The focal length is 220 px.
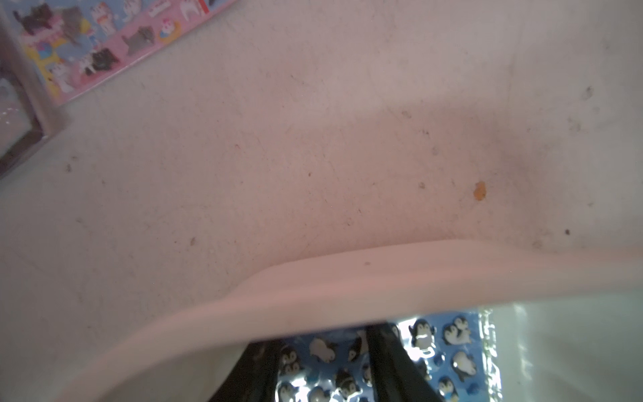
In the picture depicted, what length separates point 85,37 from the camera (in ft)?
0.319

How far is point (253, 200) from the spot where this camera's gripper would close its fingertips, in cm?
5.8

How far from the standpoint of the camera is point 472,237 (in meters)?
0.101

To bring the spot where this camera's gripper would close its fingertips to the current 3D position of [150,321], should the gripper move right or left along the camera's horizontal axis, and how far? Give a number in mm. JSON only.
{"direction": "left", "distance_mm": 78}

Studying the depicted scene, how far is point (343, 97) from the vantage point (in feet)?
0.323

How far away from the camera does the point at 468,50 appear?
9.8cm

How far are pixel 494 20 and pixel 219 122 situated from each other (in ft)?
0.417

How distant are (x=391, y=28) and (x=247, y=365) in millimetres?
130

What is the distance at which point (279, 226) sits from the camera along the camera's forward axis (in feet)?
0.329

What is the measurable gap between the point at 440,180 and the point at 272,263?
83 millimetres

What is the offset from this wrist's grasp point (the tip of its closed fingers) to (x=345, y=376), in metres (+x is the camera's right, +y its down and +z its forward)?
(0.010, 0.021, 0.001)

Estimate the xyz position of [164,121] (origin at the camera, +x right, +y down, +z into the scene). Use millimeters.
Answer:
(-69, -31, 99)

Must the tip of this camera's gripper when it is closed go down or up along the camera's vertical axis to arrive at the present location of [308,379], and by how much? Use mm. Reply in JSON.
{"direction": "down", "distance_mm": 22}

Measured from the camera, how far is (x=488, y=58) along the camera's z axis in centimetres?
9.8

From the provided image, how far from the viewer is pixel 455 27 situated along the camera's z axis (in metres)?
0.098

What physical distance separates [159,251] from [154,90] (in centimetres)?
6.6

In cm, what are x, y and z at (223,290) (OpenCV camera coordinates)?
(-4.4, 3.9, 10.1)

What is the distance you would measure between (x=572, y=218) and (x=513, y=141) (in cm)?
4.2

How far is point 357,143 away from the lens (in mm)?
99

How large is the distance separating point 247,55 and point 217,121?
0.098ft

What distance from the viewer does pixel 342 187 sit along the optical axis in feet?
0.328

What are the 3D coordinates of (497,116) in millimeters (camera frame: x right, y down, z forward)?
(78, -33, 99)
